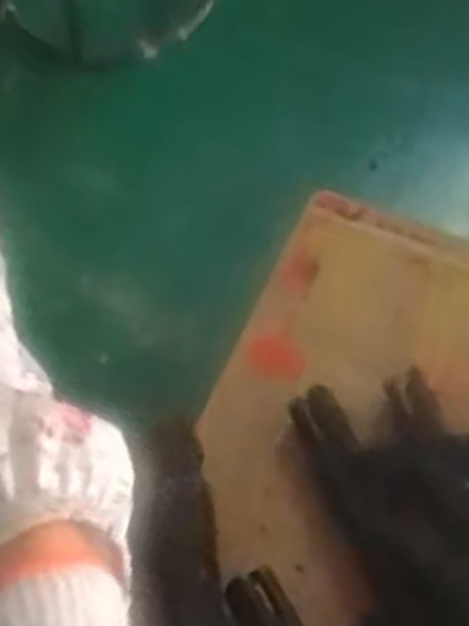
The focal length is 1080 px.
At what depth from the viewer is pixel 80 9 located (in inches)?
66.00

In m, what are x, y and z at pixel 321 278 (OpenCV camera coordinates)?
(0.053, -0.021, 0.650)

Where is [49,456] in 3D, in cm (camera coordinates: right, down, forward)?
(-5.3, 4.1, 30.8)

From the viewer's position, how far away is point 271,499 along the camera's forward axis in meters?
0.565

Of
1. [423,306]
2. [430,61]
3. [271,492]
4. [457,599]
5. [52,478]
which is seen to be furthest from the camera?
[430,61]

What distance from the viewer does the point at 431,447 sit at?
55.5cm

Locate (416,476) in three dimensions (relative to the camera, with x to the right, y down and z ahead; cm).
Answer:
(9.3, 8.4, 55.0)

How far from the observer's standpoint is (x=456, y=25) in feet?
6.633

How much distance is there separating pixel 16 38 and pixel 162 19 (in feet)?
0.837

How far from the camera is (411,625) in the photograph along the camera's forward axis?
508 millimetres

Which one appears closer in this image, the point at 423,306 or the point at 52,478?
the point at 52,478

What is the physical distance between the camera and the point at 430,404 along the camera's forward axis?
0.585m

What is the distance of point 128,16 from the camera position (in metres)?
1.660

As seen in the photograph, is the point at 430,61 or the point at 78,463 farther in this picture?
the point at 430,61

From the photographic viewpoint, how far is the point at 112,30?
5.501ft

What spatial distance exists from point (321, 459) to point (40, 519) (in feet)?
0.944

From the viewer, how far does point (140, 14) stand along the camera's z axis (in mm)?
1657

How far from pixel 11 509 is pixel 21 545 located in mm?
11

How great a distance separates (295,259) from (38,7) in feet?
3.918

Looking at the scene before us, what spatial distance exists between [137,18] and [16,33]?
0.221m

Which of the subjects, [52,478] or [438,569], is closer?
[52,478]

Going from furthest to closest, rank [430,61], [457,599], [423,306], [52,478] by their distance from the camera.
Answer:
[430,61]
[423,306]
[457,599]
[52,478]

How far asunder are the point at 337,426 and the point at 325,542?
0.061 meters
